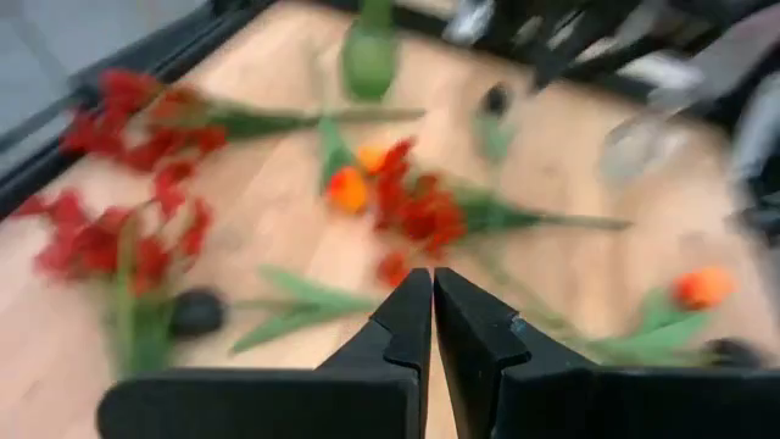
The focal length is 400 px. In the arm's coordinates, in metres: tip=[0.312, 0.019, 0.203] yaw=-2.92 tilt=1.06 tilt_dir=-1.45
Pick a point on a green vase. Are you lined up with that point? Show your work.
Green vase: at (369, 50)
Going straight down, the gripper lands: below the picture
Offset right in the picture ≈ -0.017 m
Offset up in the picture ≈ 0.392 m
Picture right, in the arm's axes = (cos(yaw), sin(yaw)) = (cos(-2.92), sin(-2.92)) = (-0.976, -0.220)
Picture up, in the arm's axes = (-sin(yaw), cos(yaw)) = (0.220, -0.976)
Move = offset right · picture right + offset up · picture up = -0.017 · (-0.976, -0.220) + 0.392 · (0.220, -0.976) = (0.103, -0.379) m
Target = tip + move = (0.312, 0.019) + (0.103, -0.379) = (0.415, -0.360) m
Distance to move = √(0.103² + (-0.379)²) = 0.393 m
Lined up (within 0.02 m)? 0.393 ≥ 0.02, so no
